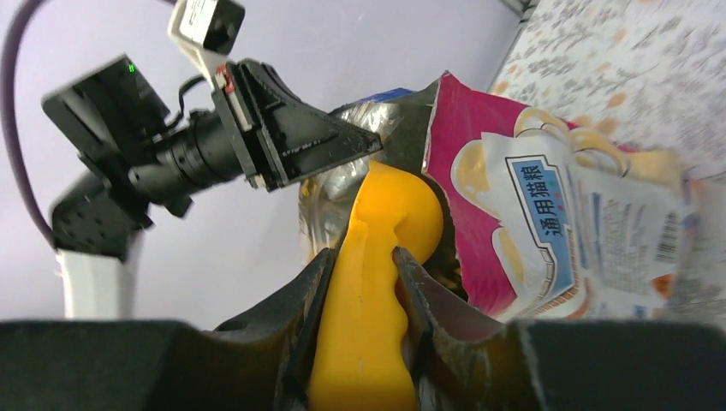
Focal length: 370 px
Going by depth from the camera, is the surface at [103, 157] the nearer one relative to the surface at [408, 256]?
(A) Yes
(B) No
B

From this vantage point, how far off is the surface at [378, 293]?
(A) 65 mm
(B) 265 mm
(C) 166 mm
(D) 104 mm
D

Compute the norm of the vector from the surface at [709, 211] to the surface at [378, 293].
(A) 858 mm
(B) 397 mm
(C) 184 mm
B

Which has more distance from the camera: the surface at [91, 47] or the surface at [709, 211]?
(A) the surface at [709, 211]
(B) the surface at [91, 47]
B

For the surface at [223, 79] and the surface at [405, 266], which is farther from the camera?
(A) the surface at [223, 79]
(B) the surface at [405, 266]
A

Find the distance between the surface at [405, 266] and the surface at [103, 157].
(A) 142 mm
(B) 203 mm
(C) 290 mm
C

